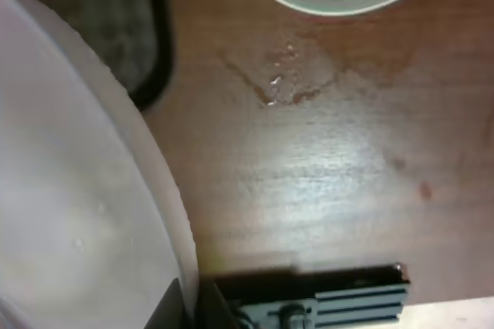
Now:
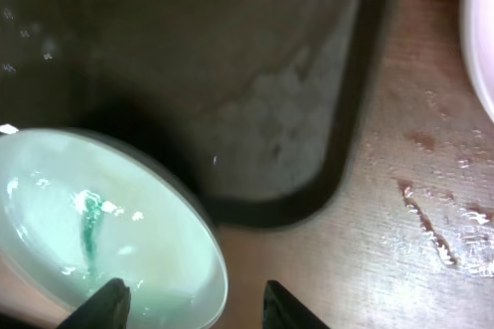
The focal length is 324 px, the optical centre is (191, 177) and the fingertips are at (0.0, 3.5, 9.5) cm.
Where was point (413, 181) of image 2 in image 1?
[225, 47]
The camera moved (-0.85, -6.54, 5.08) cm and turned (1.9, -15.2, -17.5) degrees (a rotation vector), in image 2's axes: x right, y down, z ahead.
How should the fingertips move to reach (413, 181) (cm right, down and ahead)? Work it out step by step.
In image 1: (225, 47)
Lens distortion: small
Without the rotation = (225, 47) rotated by (-1.9, 15.2, 17.5) degrees = (354, 80)
Shift in y = 80 - 181 = -101 px
Pixels from centre = 80 - 177 = -97 px
Depth = (focal length * move down - pixels from centre * move ahead) / shift = (324 * (-6.54) - (-97) * 5.08) / (-101) = (-2118.96 - (-492.76)) / (-101) = -1626.2 / (-101) = 16.1 cm
Right of the camera ≈ 11.2 cm
Down from the camera ≈ 0.2 cm
From the fingertips = (right, down, depth) - fingertips = (11.2, 0.2, 16.1) - (0.0, 3.5, 9.5) = (11.2, -3.3, 6.6) cm
Between the fingers? no
